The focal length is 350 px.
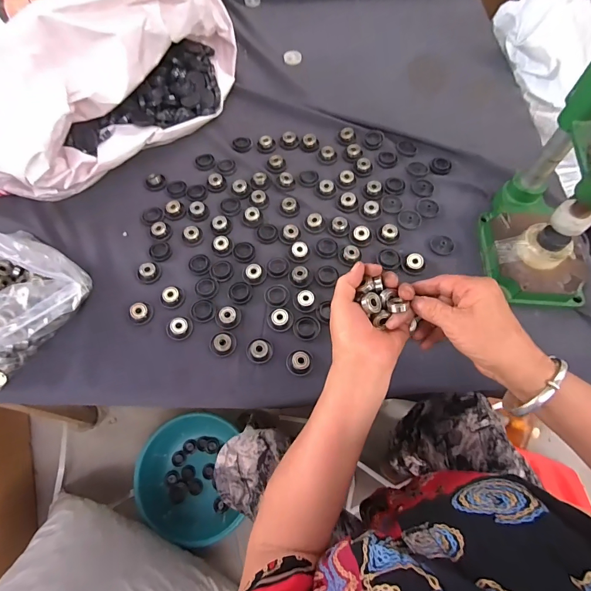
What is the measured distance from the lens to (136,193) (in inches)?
22.35

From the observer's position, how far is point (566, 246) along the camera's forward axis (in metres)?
0.458

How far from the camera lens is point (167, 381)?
0.441m

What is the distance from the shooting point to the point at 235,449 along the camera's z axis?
433 mm

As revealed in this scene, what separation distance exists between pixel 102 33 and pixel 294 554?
2.114ft

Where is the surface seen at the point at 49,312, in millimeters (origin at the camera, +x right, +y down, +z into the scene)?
(-285, 21, 397)

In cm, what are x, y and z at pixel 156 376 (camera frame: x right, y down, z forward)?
(-17.9, 10.5, 44.2)

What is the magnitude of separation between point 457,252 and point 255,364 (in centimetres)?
32.4

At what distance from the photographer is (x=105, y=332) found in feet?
1.497

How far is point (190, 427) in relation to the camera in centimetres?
83.2

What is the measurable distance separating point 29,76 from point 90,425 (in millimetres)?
738

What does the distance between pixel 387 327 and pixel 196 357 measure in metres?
0.241

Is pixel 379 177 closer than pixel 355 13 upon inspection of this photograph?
Yes

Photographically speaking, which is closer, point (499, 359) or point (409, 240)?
point (499, 359)

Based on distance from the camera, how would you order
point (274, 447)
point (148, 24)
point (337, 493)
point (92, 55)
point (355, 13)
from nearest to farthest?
point (337, 493) < point (274, 447) < point (92, 55) < point (148, 24) < point (355, 13)

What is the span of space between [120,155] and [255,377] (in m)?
0.391

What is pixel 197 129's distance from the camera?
0.620 meters

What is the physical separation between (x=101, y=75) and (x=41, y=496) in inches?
34.90

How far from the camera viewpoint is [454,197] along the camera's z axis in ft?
1.866

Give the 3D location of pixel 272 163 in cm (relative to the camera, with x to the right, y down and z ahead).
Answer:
(-3.8, -21.3, 59.0)

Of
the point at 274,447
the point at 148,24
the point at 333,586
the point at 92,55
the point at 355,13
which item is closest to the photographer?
the point at 333,586

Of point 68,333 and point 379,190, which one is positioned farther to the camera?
point 379,190

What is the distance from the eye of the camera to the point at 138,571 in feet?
1.760
